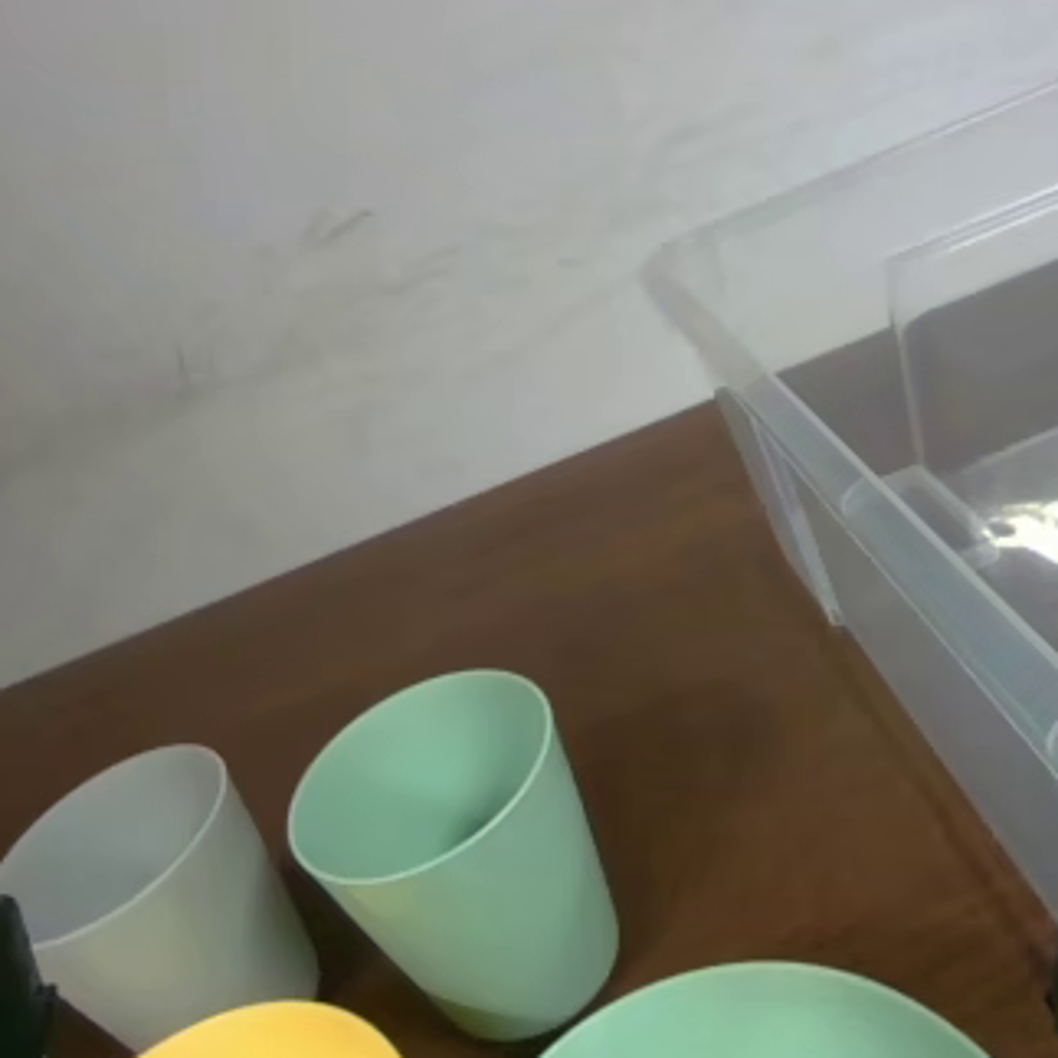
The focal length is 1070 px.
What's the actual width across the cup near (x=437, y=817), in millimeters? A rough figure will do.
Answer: To fit around the cup near (x=437, y=817), the fingers should spread 67 mm.
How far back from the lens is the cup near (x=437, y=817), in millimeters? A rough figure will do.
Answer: The cup near (x=437, y=817) is at a depth of 328 mm.
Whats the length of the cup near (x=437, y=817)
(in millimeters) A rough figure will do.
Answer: A ruler laid along the cup near (x=437, y=817) would read about 102 mm.
